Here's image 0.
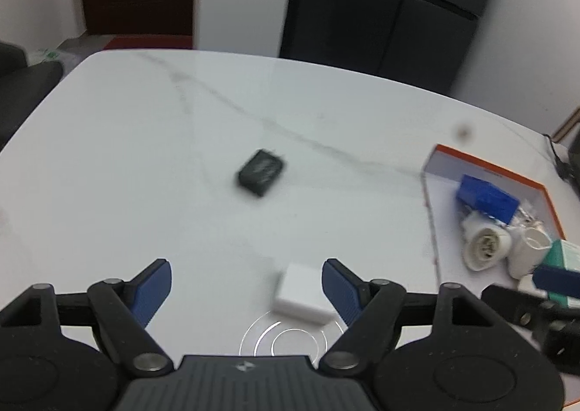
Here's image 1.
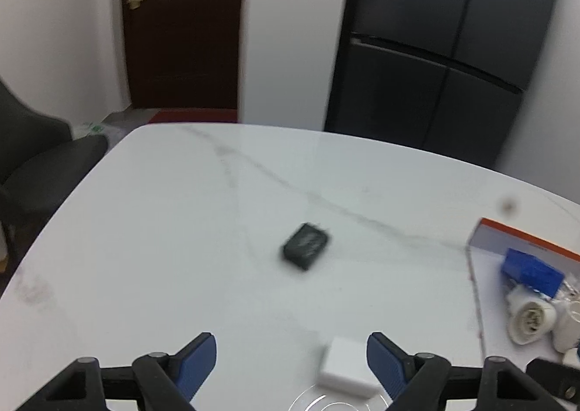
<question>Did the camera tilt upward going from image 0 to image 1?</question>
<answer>yes</answer>
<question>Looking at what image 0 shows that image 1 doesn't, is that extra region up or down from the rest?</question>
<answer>down</answer>
